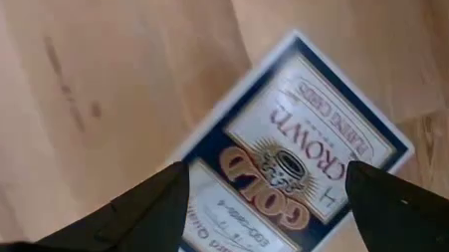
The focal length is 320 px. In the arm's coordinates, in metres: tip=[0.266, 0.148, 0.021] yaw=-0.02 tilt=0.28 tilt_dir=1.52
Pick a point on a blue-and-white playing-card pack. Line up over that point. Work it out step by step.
Blue-and-white playing-card pack: at (295, 170)
Spot straight below the gripper: (266, 159)
Gap right in the picture ≈ 0.012 m
Gap up in the picture ≈ -0.006 m
Picture right, in the arm's axes = (cos(yaw), sin(yaw)) = (cos(-0.02), sin(-0.02)) = (1.000, -0.020)
Picture up, in the arm's axes = (-sin(yaw), cos(yaw)) = (0.020, 1.000)
Move = gap right × picture right + gap up × picture up = 0.012 × (1.000, -0.020) + (-0.006) × (0.020, 1.000) = (0.012, -0.006) m
Goal = tip + move = (0.266, 0.148) + (0.012, -0.006) = (0.278, 0.142) m
Distance to move = √(0.012² + (-0.006)²) = 0.013 m
Lined up before the move (within 0.02 m)? 0.013 < 0.02, so yes
